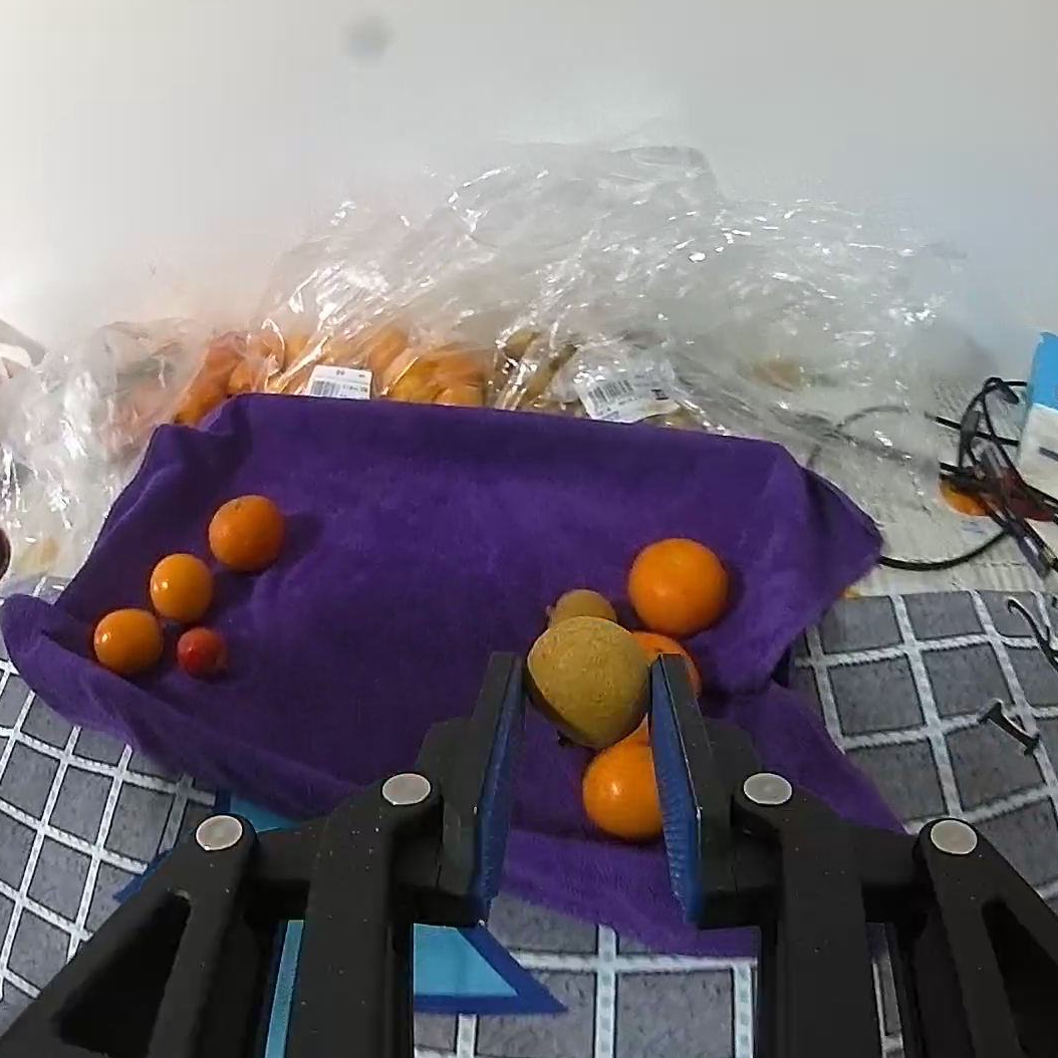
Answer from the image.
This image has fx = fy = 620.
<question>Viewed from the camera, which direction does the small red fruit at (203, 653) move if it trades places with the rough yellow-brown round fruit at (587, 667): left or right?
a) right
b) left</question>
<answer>a</answer>
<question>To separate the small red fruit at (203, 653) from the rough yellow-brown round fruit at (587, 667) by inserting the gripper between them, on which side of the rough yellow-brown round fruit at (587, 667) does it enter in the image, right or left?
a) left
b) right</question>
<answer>a</answer>
